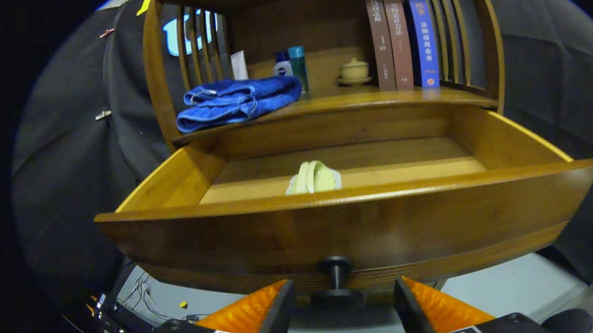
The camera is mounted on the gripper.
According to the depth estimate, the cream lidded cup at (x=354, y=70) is 482 millimeters from the camera.
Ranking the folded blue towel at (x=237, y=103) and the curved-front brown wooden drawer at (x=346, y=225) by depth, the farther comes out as the folded blue towel.
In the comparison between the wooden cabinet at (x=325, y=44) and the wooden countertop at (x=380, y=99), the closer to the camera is the wooden countertop.
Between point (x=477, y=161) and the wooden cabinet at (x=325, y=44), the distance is 505 millimeters.
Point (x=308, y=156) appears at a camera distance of 438 millimeters.
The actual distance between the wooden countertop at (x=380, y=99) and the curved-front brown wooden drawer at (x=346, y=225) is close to 241 millimeters.
